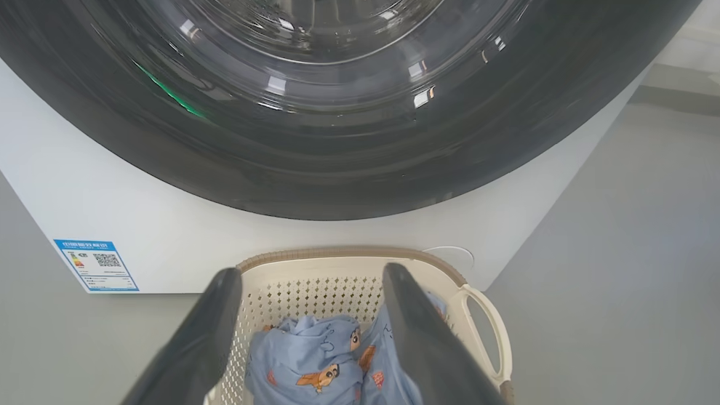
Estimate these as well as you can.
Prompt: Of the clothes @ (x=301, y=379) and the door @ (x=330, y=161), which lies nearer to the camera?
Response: the door

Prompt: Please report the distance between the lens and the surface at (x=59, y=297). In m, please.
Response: 0.435 metres

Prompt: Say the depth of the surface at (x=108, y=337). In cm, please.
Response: 41.2 centimetres

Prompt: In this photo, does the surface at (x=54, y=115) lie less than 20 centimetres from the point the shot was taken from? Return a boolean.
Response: false

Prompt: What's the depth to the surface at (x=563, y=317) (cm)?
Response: 56.3 centimetres

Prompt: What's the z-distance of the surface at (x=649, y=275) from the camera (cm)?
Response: 66.0 centimetres

